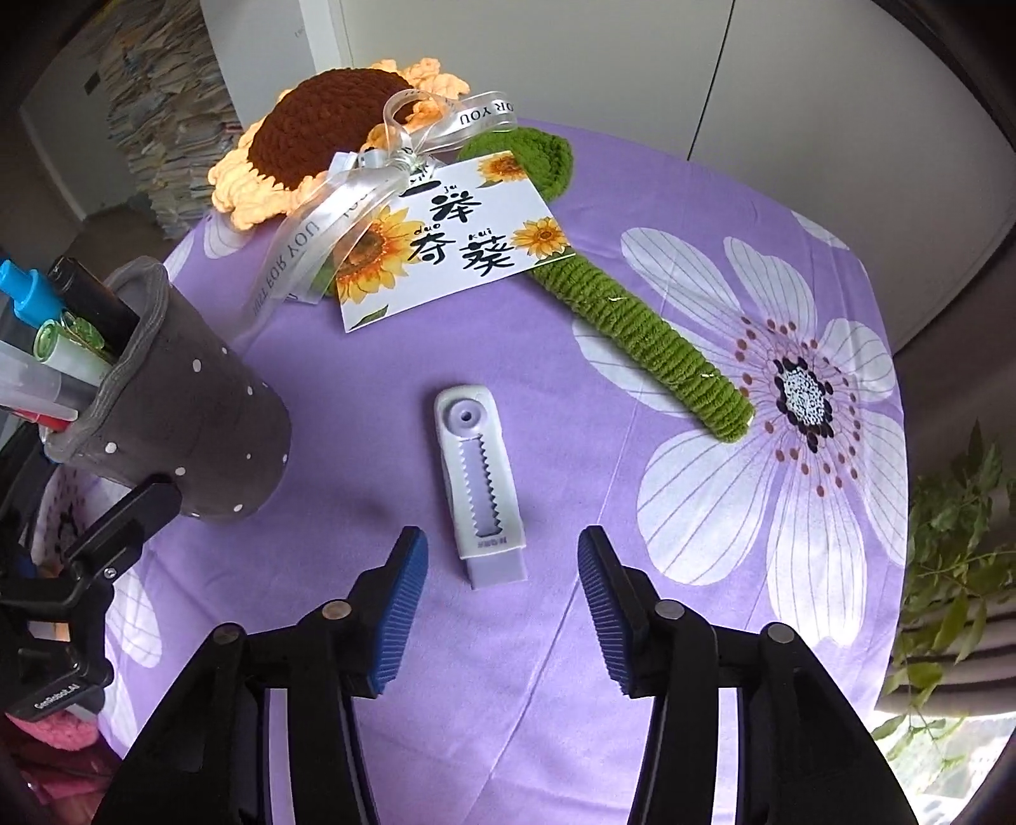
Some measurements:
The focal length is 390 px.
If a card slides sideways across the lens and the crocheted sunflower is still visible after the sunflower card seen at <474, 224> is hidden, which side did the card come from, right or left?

Right.

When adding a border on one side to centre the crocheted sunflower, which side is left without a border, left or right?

Right.

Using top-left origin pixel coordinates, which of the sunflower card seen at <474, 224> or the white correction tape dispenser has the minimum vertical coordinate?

The sunflower card.

